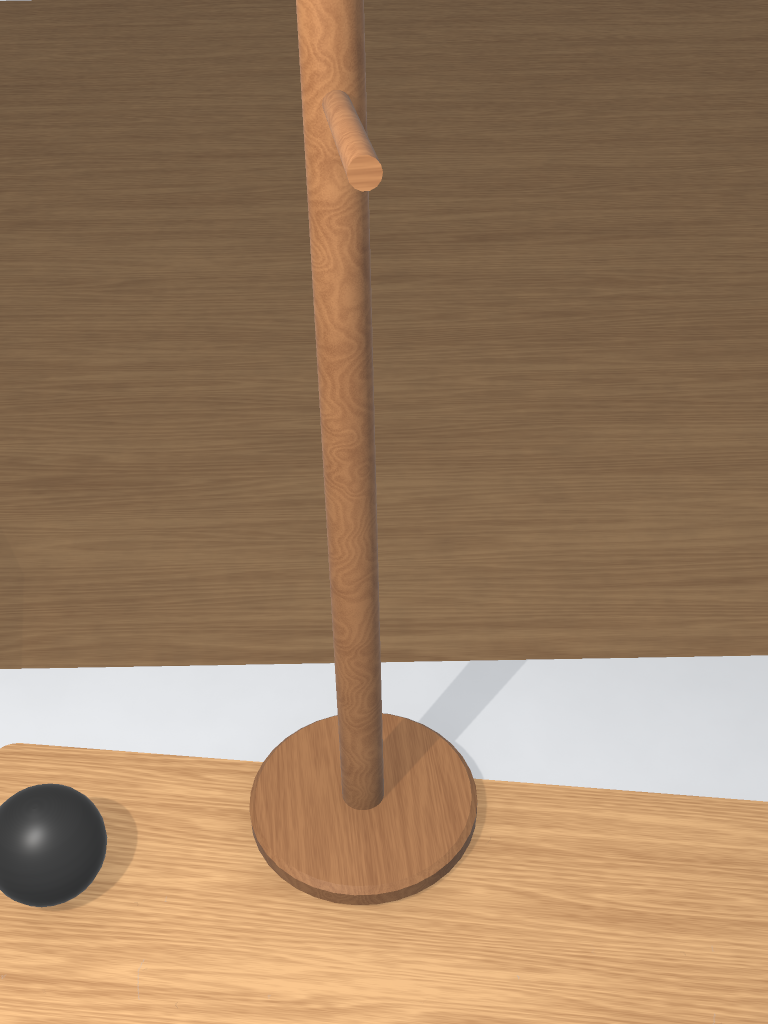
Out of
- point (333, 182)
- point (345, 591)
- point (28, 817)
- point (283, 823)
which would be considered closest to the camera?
point (333, 182)

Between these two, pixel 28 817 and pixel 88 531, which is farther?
pixel 88 531

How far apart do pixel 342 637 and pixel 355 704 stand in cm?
4.2

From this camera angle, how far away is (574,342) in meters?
2.56

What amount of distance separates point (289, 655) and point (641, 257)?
148.4 cm

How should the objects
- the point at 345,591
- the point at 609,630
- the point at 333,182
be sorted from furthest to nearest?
the point at 609,630
the point at 345,591
the point at 333,182

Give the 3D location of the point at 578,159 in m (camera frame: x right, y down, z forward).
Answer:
(0.523, -0.948, 3.314)

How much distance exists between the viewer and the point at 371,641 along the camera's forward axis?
548 millimetres

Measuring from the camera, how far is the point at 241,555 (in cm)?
204.3

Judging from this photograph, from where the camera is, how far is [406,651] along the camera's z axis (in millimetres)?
1861

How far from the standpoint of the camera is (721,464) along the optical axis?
2221mm

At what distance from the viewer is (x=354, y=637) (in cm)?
54.3

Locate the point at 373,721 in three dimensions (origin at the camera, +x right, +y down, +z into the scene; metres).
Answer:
(-0.005, 0.099, 0.580)

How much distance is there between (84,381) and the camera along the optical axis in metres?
2.48

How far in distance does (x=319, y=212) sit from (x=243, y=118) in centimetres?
335.8

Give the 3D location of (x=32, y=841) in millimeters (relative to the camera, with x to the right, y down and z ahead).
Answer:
(-160, 150, 560)

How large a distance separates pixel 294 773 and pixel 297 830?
3.6 cm

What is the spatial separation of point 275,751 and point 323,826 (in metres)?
0.06

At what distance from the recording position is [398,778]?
0.63m

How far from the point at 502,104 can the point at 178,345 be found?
5.159 ft

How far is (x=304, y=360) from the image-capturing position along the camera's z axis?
2526 millimetres

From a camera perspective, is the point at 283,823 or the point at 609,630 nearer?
the point at 283,823

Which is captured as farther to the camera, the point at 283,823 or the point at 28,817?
the point at 283,823
